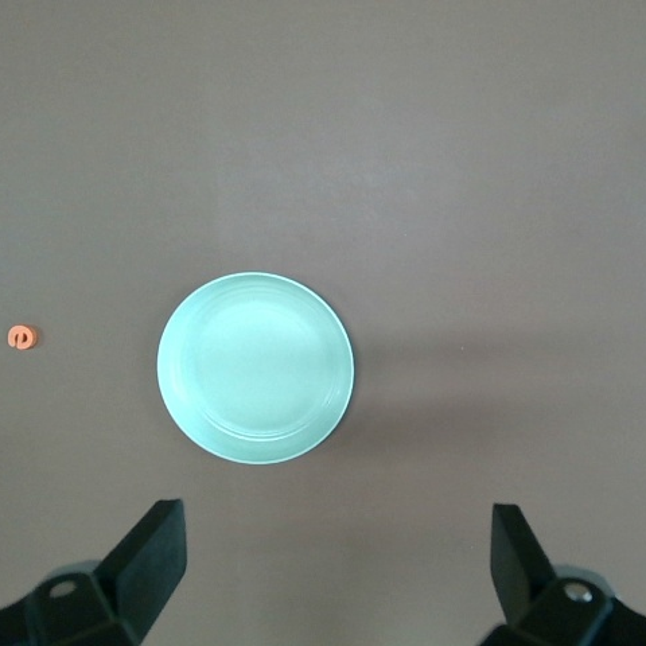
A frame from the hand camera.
* **the green plate seen at (x=255, y=366) breadth:** 199 mm.
* **the green plate seen at (x=255, y=366) camera range:** 546 mm.
